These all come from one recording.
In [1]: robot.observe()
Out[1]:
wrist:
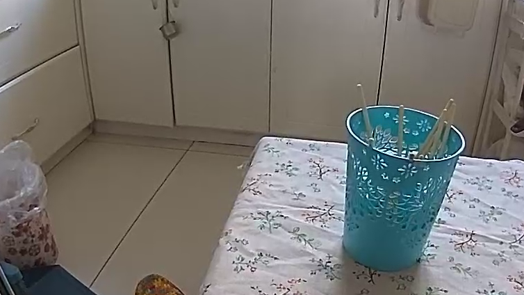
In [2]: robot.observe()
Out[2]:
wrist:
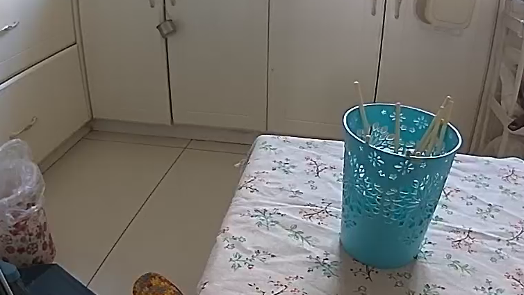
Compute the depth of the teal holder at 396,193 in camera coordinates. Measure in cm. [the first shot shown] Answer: About 41.9 centimetres
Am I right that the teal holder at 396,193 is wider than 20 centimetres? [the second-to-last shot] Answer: No
